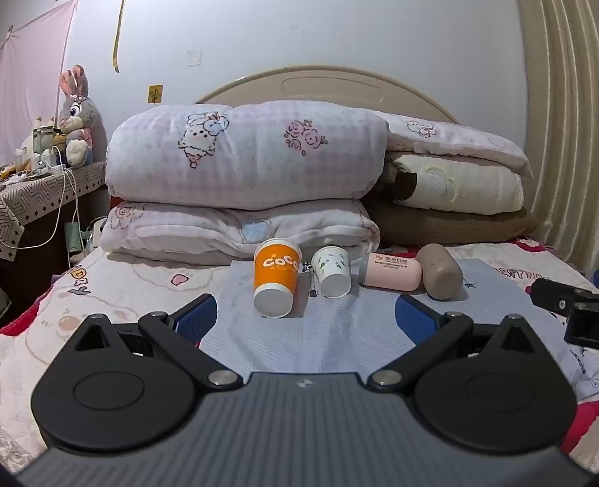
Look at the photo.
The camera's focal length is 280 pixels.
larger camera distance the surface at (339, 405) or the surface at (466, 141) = surface at (466, 141)
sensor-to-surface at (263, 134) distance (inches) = 20.2
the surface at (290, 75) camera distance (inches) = 37.3
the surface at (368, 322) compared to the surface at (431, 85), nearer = surface at (368, 322)
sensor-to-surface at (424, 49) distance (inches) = 37.8
